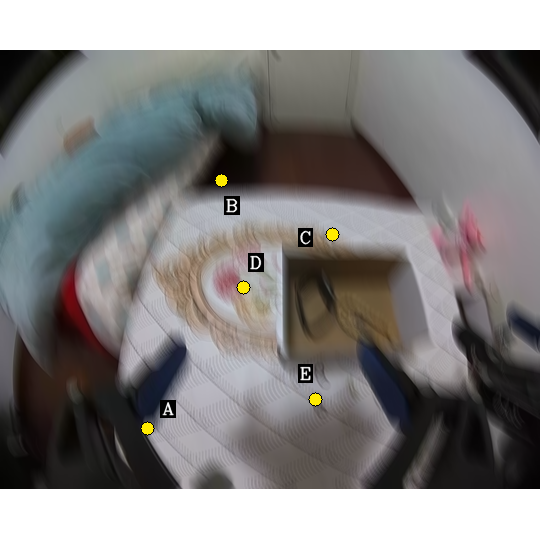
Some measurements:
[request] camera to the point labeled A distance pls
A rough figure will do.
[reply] 19cm.
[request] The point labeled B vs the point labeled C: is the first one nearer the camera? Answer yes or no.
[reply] No.
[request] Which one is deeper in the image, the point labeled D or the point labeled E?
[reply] The point labeled D.
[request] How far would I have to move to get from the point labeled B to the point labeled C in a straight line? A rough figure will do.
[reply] 109cm.
